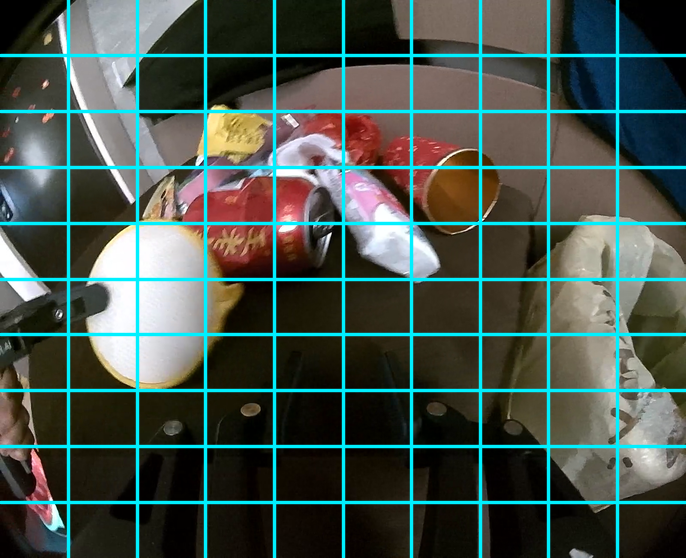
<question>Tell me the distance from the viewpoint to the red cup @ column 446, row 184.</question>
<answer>0.191 m</answer>
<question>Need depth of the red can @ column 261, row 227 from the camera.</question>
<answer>0.142 m</answer>
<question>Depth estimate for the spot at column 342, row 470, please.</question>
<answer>0.101 m</answer>
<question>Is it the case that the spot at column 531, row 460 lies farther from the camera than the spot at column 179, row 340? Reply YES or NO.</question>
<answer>NO</answer>
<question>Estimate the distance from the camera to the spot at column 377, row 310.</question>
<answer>0.150 m</answer>
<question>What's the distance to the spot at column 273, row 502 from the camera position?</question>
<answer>0.092 m</answer>
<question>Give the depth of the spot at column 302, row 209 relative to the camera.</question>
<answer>0.140 m</answer>
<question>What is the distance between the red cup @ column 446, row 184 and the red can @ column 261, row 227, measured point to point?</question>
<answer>0.148 m</answer>
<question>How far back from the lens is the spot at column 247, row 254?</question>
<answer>0.146 m</answer>
